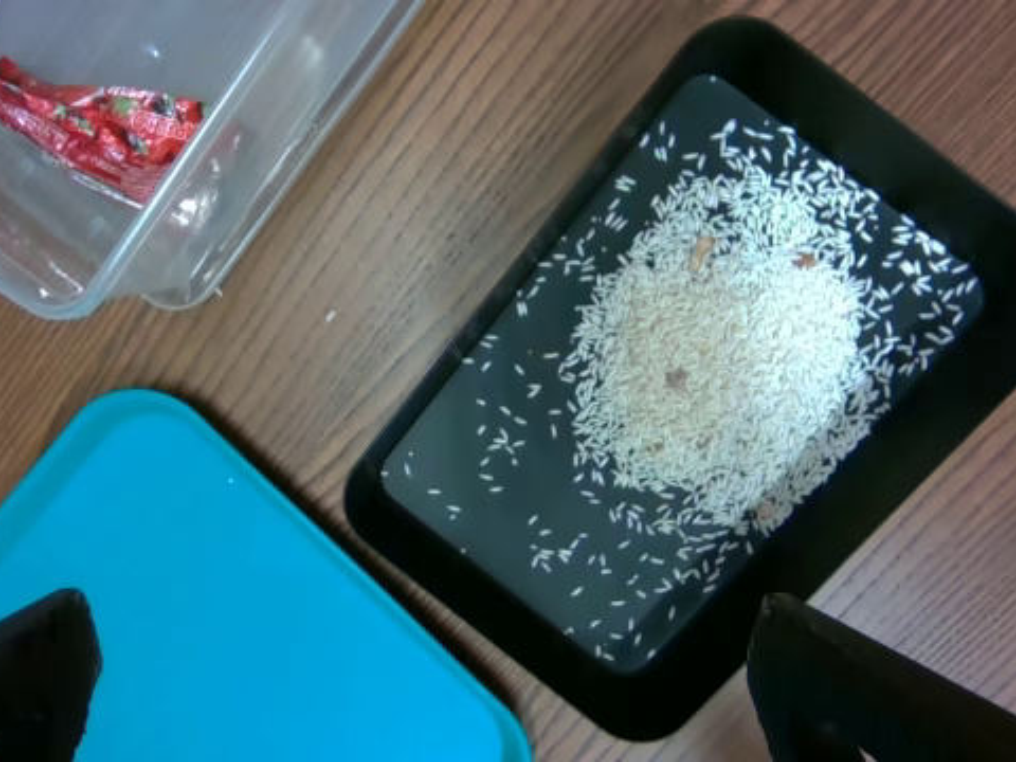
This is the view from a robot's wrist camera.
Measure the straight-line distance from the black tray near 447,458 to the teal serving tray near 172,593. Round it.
0.17 meters

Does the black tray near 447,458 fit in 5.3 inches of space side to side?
no

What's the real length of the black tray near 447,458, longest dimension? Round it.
0.29 meters

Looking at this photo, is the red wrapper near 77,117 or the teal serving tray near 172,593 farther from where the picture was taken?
the teal serving tray

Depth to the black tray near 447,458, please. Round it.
0.34 meters

